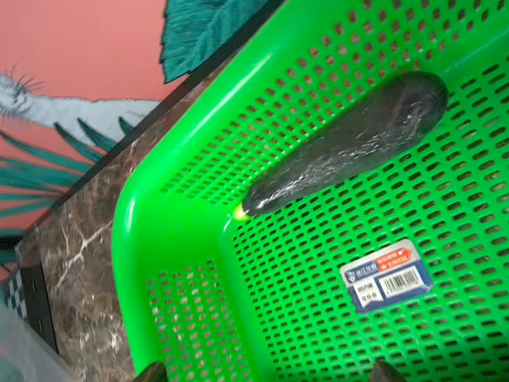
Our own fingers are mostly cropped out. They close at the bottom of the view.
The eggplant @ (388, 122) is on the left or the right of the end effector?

Right

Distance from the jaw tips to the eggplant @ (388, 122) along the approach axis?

About 105 mm

